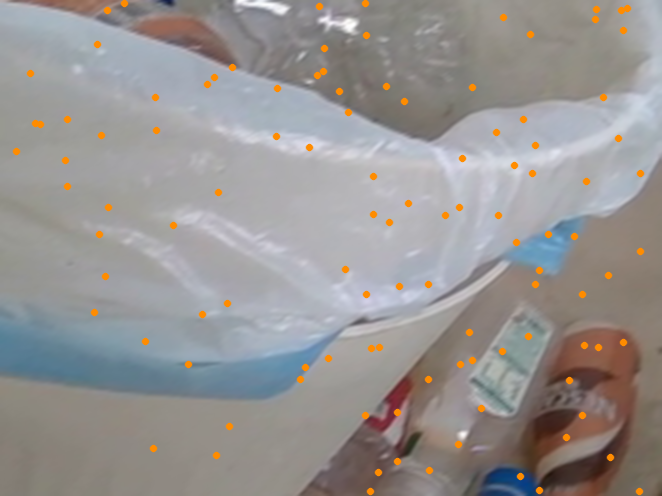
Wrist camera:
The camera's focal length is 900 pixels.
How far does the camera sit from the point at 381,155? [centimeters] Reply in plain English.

15.8 cm.

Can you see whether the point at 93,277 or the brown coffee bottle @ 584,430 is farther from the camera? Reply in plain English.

The brown coffee bottle @ 584,430 is deeper.

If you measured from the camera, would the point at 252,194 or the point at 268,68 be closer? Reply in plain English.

The point at 252,194 sits closer.

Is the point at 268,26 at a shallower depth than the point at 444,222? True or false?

False.

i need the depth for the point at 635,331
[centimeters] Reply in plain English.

Maybe 68.0 cm.

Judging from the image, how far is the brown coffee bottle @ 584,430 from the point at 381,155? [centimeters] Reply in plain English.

Around 37.0 cm, point to point.

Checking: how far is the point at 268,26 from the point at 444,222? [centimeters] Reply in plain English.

Approximately 12.9 cm.

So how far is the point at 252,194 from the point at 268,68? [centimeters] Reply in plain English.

Estimated: 13.5 cm.

